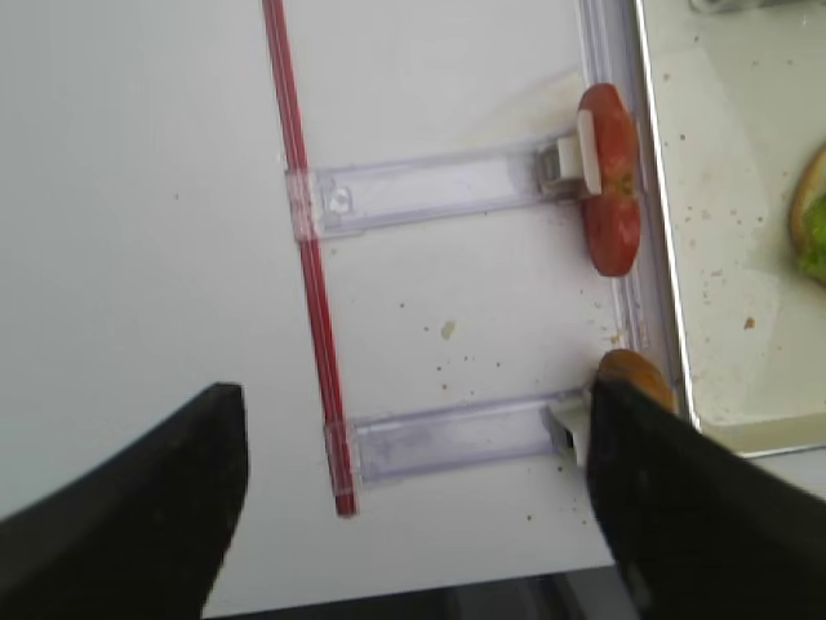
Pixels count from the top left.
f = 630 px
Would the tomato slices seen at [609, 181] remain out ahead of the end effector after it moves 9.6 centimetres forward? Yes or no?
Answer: yes
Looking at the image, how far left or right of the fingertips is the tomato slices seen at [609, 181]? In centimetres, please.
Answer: right by 9.1 centimetres
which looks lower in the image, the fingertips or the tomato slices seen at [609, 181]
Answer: the fingertips
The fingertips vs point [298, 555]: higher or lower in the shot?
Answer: higher
